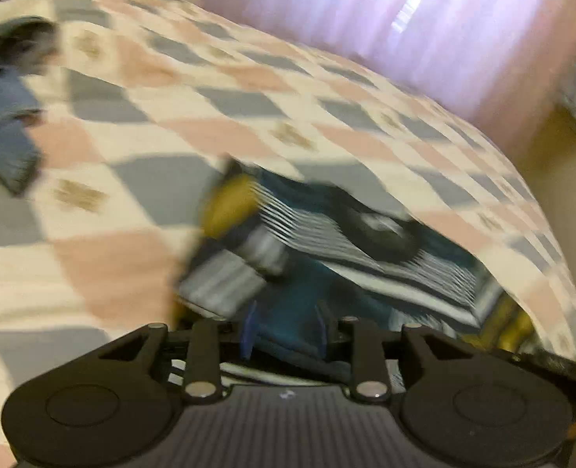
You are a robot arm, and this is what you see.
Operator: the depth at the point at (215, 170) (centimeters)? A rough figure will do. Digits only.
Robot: 39
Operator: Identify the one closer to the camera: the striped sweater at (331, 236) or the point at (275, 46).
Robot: striped sweater at (331, 236)
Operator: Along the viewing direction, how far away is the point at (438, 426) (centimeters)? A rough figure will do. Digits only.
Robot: 4
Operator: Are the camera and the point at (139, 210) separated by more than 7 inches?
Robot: Yes.
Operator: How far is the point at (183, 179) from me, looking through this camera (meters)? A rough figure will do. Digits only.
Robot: 0.36
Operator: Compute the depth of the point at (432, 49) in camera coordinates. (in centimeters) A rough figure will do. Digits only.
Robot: 116
